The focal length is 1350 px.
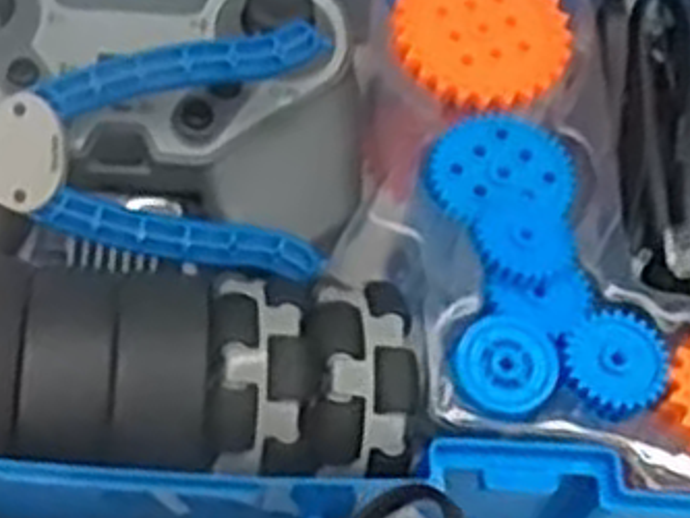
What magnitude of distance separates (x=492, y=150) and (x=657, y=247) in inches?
2.15

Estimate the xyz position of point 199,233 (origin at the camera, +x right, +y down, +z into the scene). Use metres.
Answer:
(-0.040, -0.007, 0.372)

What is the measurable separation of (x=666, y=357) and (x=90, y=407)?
0.482 ft

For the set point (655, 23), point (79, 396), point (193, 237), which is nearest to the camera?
point (79, 396)

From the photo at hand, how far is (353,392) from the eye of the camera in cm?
34.4

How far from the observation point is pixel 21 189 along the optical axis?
364 millimetres

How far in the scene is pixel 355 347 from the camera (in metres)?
0.35

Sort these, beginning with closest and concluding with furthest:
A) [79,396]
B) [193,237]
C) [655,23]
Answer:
[79,396] < [193,237] < [655,23]

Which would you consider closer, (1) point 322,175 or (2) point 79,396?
(2) point 79,396

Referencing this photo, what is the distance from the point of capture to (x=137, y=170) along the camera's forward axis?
39.4 cm

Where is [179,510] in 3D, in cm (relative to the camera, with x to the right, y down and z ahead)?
(-4.3, 6.5, 35.0)

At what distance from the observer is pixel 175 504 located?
34.8 centimetres

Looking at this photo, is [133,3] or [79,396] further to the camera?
[133,3]

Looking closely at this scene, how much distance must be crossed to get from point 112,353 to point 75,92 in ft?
0.25

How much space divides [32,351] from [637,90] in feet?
0.64

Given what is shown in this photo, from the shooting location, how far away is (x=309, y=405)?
0.34 metres

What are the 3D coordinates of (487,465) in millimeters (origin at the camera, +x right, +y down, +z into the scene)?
(34, 50, 342)

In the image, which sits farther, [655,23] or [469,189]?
[655,23]

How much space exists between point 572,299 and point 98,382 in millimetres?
125

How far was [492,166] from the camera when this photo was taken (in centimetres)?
38.1

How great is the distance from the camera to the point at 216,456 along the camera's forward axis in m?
0.34

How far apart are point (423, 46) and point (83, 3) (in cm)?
10.4

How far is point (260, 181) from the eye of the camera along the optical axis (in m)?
0.40
